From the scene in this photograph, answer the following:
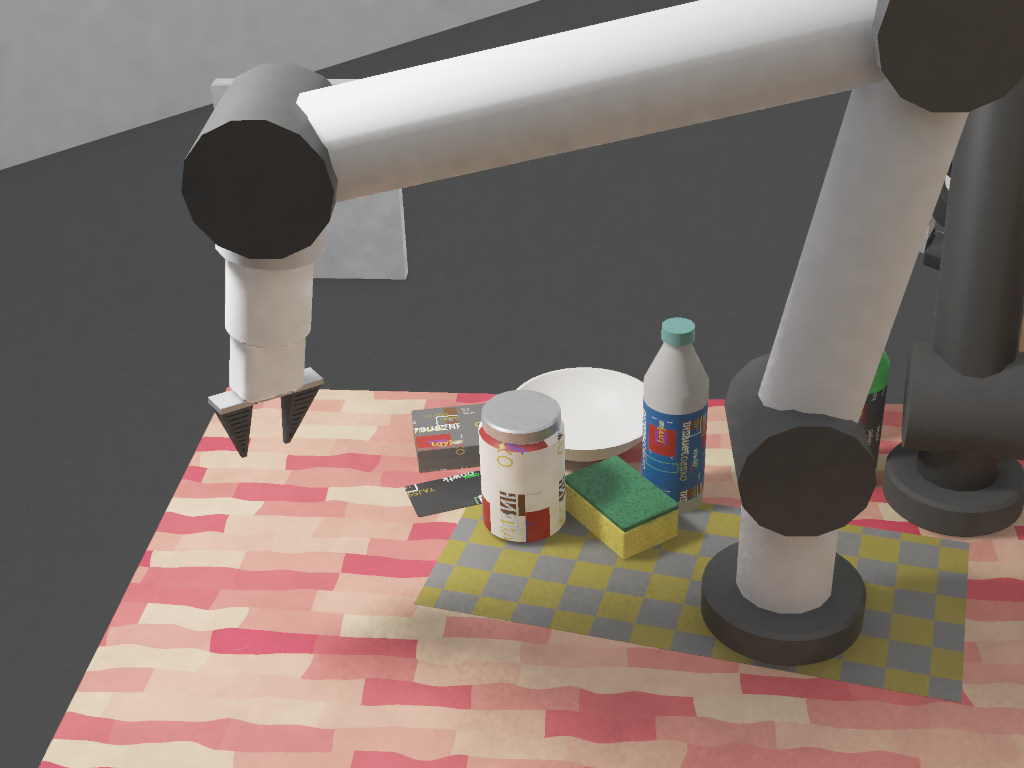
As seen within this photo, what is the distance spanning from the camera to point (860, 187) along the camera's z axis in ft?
3.27

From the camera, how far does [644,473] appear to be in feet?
4.49

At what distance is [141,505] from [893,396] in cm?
156.7

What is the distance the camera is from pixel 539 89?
3.160ft

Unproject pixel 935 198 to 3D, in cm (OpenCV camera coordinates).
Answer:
(29.9, -13.1, 100.6)

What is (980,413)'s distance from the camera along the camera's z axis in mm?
1273

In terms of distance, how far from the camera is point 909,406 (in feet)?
4.24

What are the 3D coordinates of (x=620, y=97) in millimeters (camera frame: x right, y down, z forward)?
(73, -193, 959)

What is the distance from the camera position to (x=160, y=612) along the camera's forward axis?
126.8cm

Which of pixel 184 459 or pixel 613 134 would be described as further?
pixel 184 459

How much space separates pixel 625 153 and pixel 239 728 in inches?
127.88

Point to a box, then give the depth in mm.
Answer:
(447, 437), 1444 mm

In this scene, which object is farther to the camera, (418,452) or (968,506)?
(418,452)

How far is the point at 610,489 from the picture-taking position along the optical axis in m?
1.34

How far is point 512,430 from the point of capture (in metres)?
1.27

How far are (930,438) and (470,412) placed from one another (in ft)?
1.52

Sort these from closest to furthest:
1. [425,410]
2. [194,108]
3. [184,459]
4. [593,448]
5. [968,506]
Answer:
1. [968,506]
2. [593,448]
3. [425,410]
4. [184,459]
5. [194,108]

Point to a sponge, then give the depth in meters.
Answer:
(621, 506), 1.318 meters

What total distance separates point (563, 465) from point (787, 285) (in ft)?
7.41
